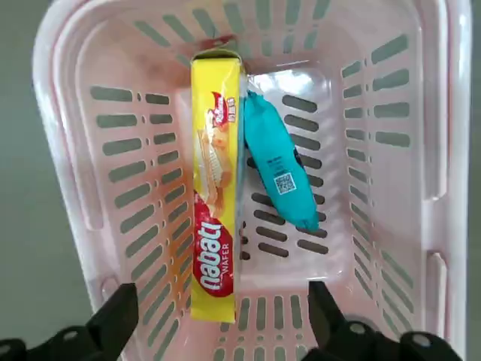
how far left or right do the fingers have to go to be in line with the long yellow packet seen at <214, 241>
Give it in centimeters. left by 1.1 centimeters
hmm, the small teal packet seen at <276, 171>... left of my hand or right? right
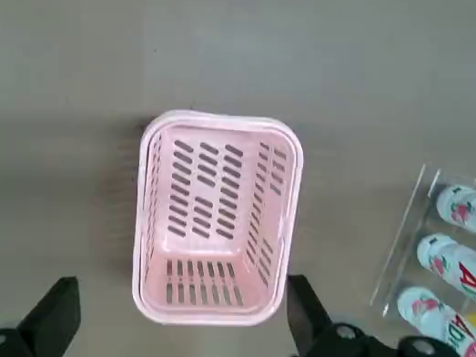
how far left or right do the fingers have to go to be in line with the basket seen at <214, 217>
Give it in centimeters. right by 2.1 centimeters
